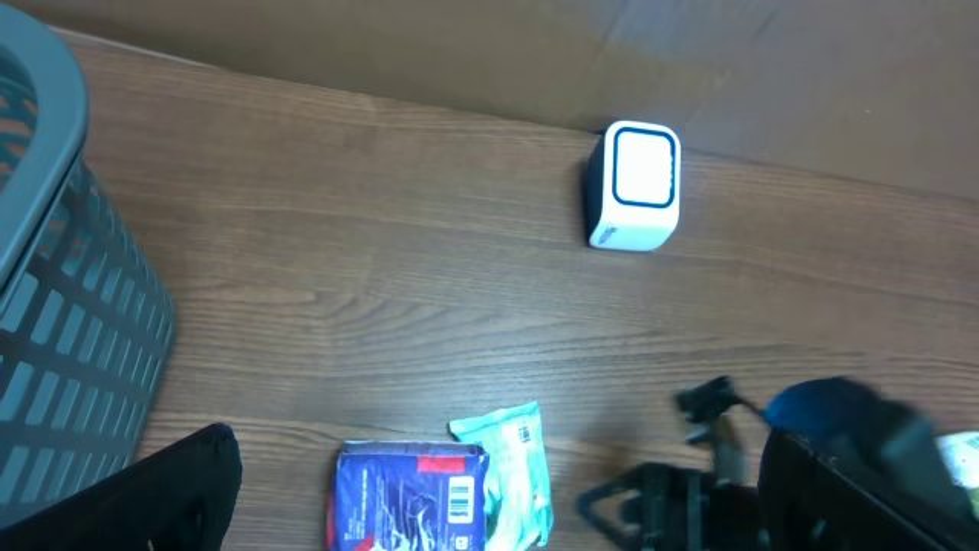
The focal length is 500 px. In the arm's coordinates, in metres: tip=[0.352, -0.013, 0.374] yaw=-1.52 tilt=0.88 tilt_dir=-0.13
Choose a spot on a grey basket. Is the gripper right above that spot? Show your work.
Grey basket: pixel (86, 303)
Where the gripper would land: (397, 480)
Gap right in the picture ≈ -0.192 m
Gap up in the picture ≈ 0.090 m
Picture right, in the arm's axes = (cos(yaw), sin(yaw)) = (cos(-1.52), sin(-1.52)) = (0.051, -0.999)
Picture up, in the arm's axes = (-sin(yaw), cos(yaw)) = (0.999, 0.051)
Move = gap right · picture right + gap up · picture up = -0.192 · (0.051, -0.999) + 0.090 · (0.999, 0.051) = (0.080, 0.196) m
Goal = tip + move = (0.352, -0.013) + (0.080, 0.196) = (0.432, 0.183) m
Distance to move = √(0.080² + 0.196²) = 0.212 m
Lined up (within 0.02 m)? 0.212 ≥ 0.02, so no
